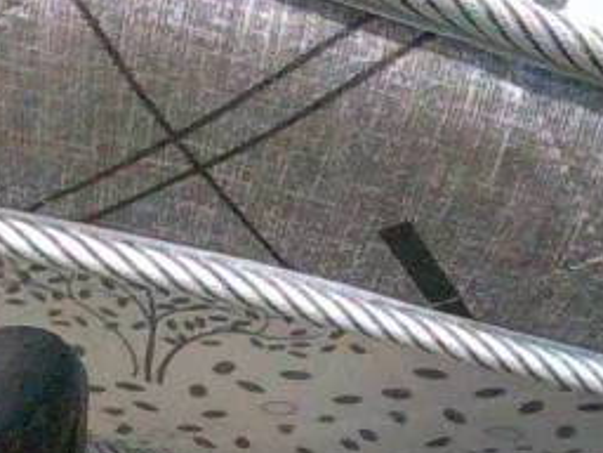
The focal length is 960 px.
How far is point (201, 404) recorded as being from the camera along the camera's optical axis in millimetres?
260

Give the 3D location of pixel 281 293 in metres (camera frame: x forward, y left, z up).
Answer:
(0.197, 0.004, -0.014)

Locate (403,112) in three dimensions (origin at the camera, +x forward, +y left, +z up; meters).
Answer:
(0.179, -0.019, 0.021)

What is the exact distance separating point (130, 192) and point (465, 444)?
0.120 metres

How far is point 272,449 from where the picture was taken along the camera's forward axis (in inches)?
11.10

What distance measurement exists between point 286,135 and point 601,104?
59 mm

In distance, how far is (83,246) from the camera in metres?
0.194

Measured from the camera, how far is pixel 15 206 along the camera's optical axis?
0.195 meters

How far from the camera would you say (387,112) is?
17.9 centimetres

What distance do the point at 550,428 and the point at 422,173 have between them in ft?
0.290

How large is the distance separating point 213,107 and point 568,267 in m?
0.079

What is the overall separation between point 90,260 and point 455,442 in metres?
0.116

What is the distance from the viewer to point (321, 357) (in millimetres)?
221

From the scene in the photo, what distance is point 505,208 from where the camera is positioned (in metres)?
0.188

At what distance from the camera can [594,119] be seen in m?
0.179

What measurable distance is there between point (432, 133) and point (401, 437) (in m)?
0.108

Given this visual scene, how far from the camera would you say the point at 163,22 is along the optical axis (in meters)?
0.172

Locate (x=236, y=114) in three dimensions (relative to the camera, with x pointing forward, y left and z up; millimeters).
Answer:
(180, 11, 20)
